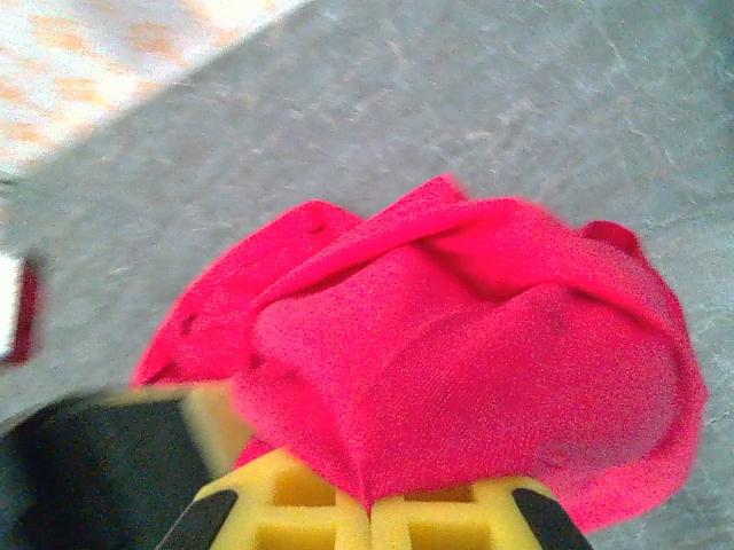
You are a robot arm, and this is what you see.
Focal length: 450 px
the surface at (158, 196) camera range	0.52 meters
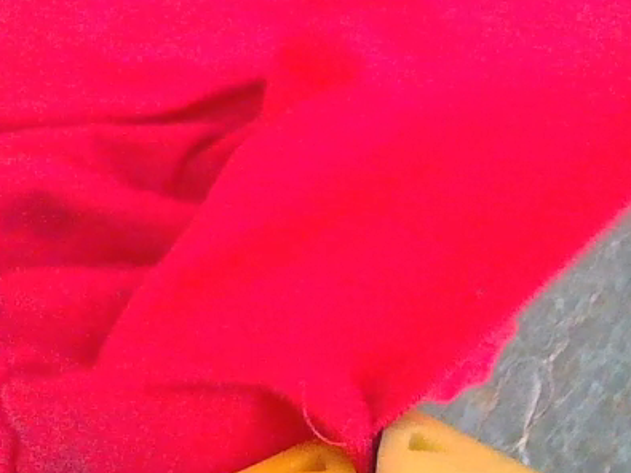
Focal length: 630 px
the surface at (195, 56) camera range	0.22 meters
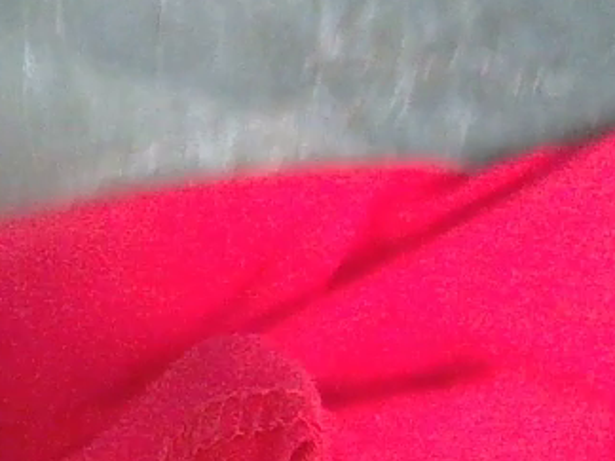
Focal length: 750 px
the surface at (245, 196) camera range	0.19 meters
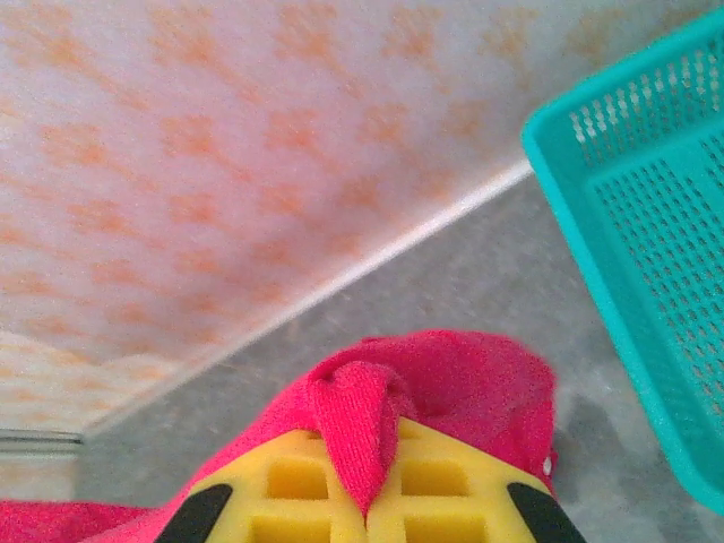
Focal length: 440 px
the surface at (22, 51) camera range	0.31 meters
